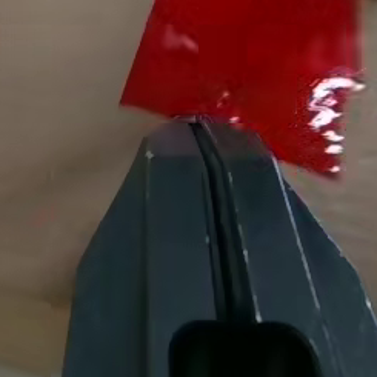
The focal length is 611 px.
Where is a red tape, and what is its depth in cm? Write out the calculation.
Pixel: (250, 45)
Edges: (151, 9), (362, 82)
Size in pixels = sqrt((362 - 151)^2 + (82 - 9)^2) = 223 px
True size: about 4.5 cm
Distance from the camera = focal length * true size / size in pixels = 611 * 4.5 / 223 = 12.3 cm
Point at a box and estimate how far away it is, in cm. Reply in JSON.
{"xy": [12, 146], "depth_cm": 10.5}
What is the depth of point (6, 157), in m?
0.103
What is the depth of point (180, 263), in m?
0.059
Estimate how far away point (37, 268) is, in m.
0.090
